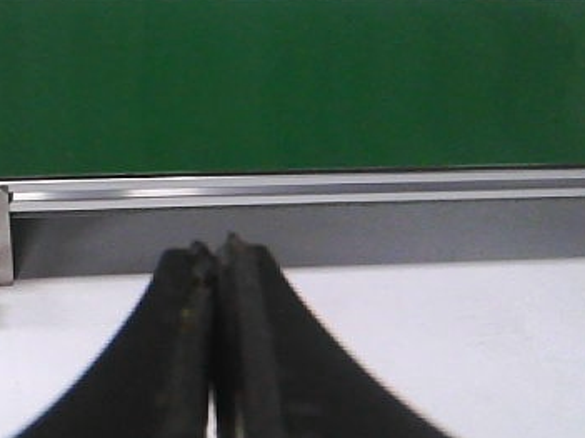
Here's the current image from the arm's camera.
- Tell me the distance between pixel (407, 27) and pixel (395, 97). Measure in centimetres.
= 7
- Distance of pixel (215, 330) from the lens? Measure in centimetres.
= 11
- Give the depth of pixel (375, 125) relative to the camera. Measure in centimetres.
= 42
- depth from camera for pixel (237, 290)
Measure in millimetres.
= 105
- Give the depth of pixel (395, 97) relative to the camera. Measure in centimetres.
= 43
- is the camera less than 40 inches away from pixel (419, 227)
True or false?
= True
